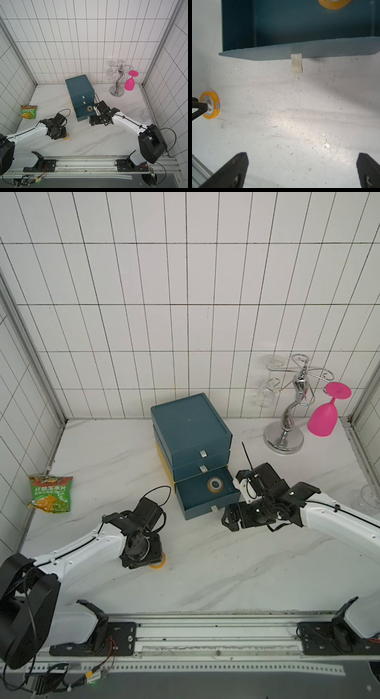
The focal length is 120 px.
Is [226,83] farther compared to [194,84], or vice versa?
[194,84]

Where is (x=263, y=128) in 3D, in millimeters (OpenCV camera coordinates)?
(-37, 57, 225)

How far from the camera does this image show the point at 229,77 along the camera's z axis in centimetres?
25.5

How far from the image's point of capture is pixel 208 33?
27.5 cm

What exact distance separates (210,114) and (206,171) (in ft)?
0.43

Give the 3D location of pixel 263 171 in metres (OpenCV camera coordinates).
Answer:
(-0.038, 0.131, 0.233)

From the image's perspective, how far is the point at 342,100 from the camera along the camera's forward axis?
158 mm

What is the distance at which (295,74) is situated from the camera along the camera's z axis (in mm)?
189

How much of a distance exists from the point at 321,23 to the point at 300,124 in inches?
5.58

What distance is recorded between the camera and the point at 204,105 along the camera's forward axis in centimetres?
24.2

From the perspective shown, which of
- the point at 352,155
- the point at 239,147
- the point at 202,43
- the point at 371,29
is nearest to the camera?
the point at 371,29

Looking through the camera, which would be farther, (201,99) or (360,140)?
(201,99)

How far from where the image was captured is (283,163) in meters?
0.21

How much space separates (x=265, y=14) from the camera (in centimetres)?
20.5

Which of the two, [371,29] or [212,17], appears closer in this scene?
[371,29]

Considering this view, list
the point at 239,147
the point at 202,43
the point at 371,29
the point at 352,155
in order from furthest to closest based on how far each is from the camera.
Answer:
the point at 202,43 > the point at 239,147 > the point at 352,155 > the point at 371,29

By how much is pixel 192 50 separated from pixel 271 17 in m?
0.21

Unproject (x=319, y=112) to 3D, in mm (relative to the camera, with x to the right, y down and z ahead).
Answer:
(50, 26, 175)

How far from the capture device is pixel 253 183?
246 mm

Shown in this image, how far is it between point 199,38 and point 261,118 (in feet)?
0.71

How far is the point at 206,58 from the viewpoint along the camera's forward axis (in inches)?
11.12

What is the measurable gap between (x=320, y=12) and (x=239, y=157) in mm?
182

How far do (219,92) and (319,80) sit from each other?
207 millimetres
